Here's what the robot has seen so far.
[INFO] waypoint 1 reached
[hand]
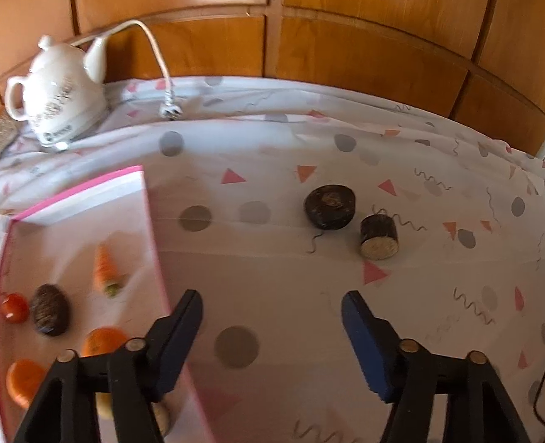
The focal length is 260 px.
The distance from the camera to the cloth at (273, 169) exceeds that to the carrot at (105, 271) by 4.6 in.
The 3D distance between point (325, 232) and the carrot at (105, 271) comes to 7.6 in.
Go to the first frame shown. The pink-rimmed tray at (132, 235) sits 8.2 in from the camera.
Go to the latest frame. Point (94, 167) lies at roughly 10.1 in from the camera.
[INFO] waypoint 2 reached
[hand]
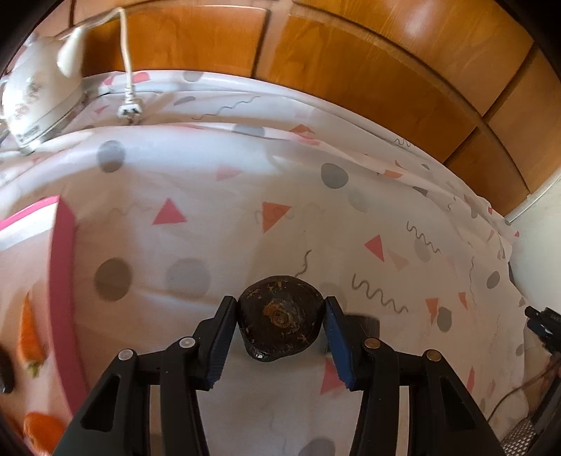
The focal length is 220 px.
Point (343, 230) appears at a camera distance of 7.5 in.
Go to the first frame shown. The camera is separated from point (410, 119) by 14.8 in.
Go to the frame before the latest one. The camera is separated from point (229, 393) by 5.5 in.
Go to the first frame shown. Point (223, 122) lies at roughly 11.5 in from the camera.
